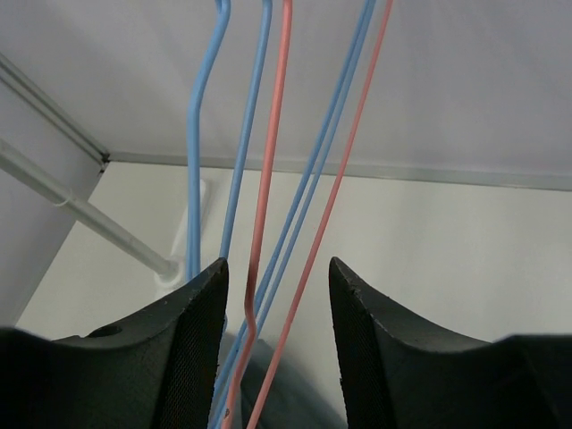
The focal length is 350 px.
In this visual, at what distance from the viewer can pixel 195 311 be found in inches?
3.71

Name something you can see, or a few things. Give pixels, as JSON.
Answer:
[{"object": "blue hangers", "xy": [193, 178]}, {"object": "pink hanger", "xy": [264, 178]}]

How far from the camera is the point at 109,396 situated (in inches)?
2.14

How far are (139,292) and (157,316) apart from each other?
565 mm

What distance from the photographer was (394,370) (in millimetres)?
62

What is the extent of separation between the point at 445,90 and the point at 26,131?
0.758 metres

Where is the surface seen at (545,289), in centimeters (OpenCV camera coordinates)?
(32.4, 8.9, 43.2)

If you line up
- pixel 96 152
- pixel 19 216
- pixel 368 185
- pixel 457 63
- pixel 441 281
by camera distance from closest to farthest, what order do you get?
pixel 457 63
pixel 441 281
pixel 368 185
pixel 19 216
pixel 96 152

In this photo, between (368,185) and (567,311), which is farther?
(368,185)

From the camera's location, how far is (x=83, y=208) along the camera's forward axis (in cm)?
39.0

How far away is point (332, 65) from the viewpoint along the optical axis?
1.470 ft

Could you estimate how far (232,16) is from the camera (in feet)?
1.392

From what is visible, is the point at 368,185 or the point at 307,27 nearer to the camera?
the point at 307,27

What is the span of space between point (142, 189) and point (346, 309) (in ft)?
2.285

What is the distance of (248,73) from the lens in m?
0.500

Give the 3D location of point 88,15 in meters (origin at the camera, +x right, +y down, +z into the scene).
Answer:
(-0.277, -0.282, 0.483)

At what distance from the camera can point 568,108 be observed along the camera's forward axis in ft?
1.343

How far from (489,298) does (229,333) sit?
35.9 centimetres
